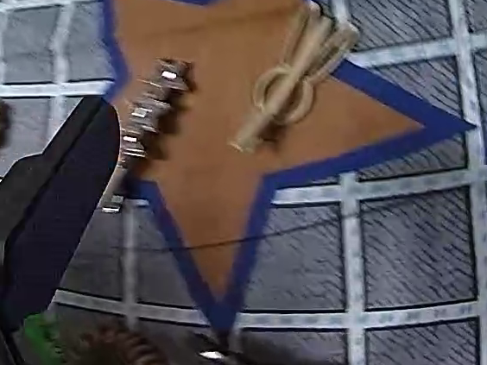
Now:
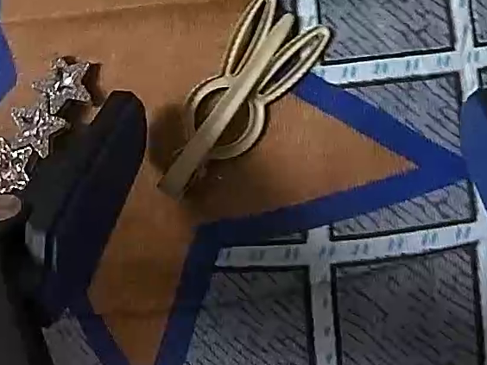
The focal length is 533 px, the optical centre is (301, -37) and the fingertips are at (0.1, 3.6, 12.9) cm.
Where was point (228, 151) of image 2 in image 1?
[285, 119]
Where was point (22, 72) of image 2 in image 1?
[134, 71]
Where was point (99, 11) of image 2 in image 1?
[190, 24]
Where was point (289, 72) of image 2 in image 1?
[329, 60]
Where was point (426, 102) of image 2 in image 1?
[431, 77]
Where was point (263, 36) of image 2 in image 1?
[309, 35]
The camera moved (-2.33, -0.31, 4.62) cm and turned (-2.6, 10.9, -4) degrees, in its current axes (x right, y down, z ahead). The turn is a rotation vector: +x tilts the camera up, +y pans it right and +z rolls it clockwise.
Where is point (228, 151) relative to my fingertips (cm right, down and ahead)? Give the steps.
Match in image 1: (285, 119)
Lens distortion: significant, but it mostly cancels in the depth
With the camera's turn undone = (285, 119) rotated by (2.6, -10.9, 4) degrees = (172, 92)
Disparity in y = 92 - 151 = -59 px
Pixels from centre = 92 - (-37) = 129 px
Depth = (focal length · move down - pixels from centre · move ahead) / disparity = (533 · (-0.31) - 129 · 4.62) / (-59) = (-165.23 - 595.98) / (-59) = -761.21 / (-59) = 12.9 cm
Right of the camera ≈ -1.8 cm
Down from the camera ≈ 4.8 cm
From the fingertips = (right, down, depth) - fingertips = (-1.8, 4.8, 12.9) - (0.1, 3.6, 12.9) = (-1.9, 1.2, 0.0) cm
If I closed now, would that point be between the fingertips? maybe
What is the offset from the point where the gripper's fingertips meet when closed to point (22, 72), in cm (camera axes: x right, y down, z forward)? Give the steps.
Match in image 1: (134, 71)
Lens distortion: too large to triangulate
Depth ≈ 13.3 cm
Right of the camera ≈ -7.9 cm
Down from the camera ≈ 3.0 cm
From the fingertips = (right, down, depth) - fingertips = (-7.9, 3.0, 13.3) - (0.1, 3.6, 12.9) = (-8.0, -0.6, 0.4) cm
If I closed now, would that point be between the fingertips? no
